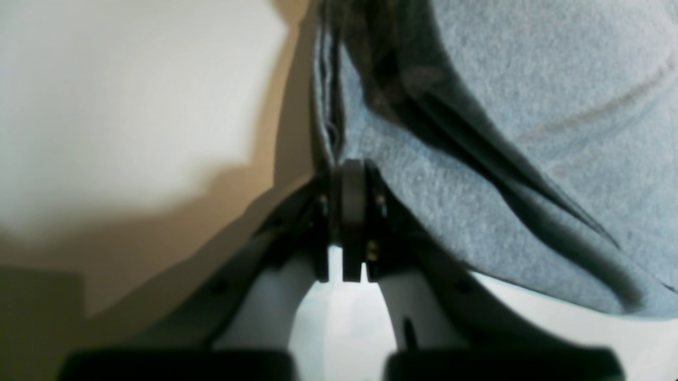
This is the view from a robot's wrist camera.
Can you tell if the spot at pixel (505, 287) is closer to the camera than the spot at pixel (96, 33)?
nope

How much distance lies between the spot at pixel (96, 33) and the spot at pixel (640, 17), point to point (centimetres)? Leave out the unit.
38.2

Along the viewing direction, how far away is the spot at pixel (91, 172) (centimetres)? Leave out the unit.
11.0

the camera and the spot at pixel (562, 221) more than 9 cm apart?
yep

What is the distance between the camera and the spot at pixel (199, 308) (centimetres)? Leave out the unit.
5.8

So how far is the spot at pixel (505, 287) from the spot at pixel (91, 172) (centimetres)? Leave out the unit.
21.5

